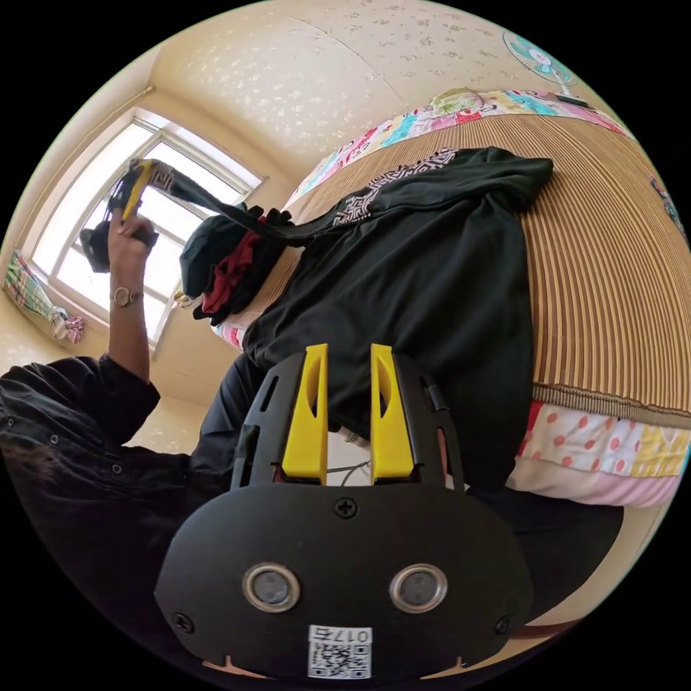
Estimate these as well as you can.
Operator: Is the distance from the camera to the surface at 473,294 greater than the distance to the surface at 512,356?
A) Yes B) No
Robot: A)
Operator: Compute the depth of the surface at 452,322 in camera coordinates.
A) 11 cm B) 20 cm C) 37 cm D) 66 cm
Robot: B)
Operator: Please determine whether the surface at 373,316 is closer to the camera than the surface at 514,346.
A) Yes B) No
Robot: B)
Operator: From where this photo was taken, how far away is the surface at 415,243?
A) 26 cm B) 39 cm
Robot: A)
